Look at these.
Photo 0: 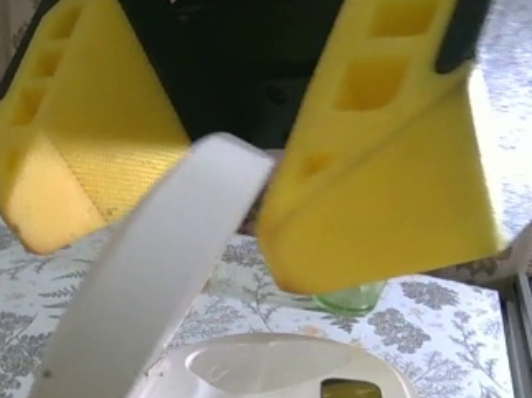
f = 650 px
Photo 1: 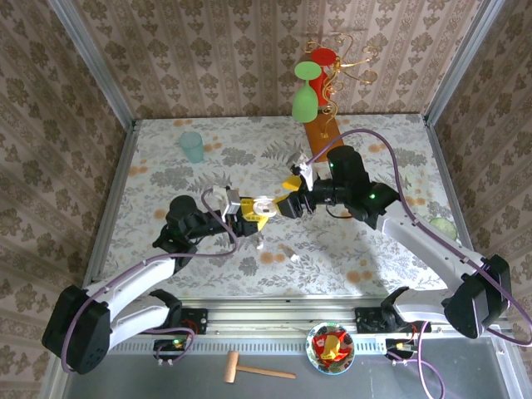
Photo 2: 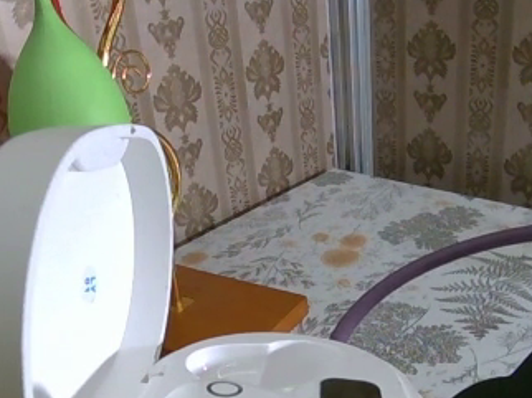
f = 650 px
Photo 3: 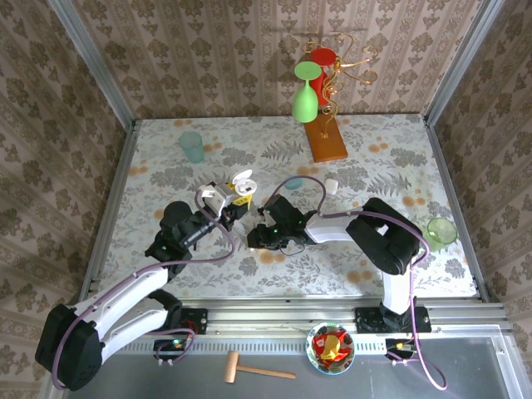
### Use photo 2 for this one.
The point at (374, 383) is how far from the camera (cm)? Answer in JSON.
{"result_cm": 9.0}

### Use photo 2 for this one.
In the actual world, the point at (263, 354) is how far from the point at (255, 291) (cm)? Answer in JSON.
{"result_cm": 50.1}

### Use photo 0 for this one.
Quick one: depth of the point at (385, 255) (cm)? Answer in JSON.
{"result_cm": 9.7}

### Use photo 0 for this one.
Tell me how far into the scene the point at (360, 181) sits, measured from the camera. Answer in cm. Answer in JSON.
{"result_cm": 9.0}

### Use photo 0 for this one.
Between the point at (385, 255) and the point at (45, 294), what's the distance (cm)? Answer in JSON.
{"result_cm": 53.0}

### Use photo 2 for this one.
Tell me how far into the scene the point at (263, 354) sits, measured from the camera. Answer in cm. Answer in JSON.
{"result_cm": 10.0}

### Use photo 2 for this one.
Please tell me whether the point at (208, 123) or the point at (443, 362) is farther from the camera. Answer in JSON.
{"result": "point at (208, 123)"}

